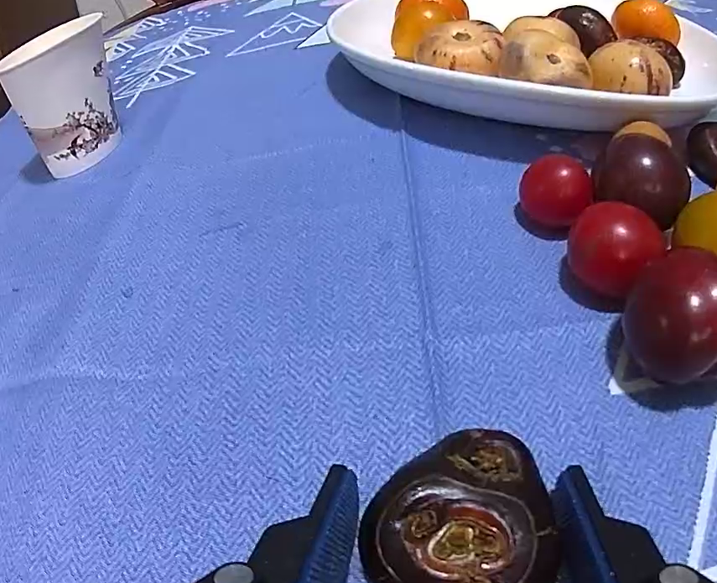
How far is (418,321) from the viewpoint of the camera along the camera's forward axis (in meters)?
0.16

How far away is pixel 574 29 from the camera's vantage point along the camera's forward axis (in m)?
0.24

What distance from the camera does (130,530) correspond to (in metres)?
0.12

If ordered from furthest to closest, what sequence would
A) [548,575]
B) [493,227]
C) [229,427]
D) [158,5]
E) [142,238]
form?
[158,5]
[142,238]
[493,227]
[229,427]
[548,575]

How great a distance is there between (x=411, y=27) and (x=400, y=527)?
0.26 m

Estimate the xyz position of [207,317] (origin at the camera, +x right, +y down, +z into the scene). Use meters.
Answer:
(-0.052, 0.008, 0.171)

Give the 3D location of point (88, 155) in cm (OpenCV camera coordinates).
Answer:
(-16.5, -8.4, 27.4)

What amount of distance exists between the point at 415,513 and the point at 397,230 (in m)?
0.12

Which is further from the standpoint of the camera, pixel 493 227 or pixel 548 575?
pixel 493 227

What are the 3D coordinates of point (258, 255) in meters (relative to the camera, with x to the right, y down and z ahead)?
(-0.037, -0.014, 0.190)

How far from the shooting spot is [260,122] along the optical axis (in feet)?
0.89

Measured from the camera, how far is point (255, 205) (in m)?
0.21

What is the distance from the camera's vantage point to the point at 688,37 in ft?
0.92

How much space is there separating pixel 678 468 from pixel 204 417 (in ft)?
0.44

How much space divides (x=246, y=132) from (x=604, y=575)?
0.26 meters

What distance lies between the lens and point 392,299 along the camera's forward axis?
0.17 meters

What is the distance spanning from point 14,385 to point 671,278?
22.1 centimetres

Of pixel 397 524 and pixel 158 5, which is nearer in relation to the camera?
pixel 397 524

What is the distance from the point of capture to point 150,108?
32.3 centimetres

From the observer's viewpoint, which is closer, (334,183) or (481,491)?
(481,491)

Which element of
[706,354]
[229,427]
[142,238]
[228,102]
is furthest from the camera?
[228,102]

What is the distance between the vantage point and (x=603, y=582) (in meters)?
0.07

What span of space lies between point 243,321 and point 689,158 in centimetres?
20.9
